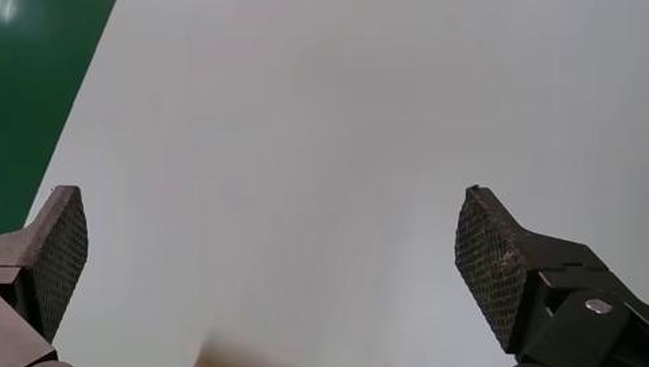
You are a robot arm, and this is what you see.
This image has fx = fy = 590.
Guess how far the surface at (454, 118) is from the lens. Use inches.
17.7 inches.

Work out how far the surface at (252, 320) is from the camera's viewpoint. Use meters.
0.404 meters.

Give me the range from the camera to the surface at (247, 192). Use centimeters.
43.4 centimeters.

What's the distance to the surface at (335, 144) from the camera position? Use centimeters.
44.5 centimeters.

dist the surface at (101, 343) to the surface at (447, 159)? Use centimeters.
28.0 centimeters.

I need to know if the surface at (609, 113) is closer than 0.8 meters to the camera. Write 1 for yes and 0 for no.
1

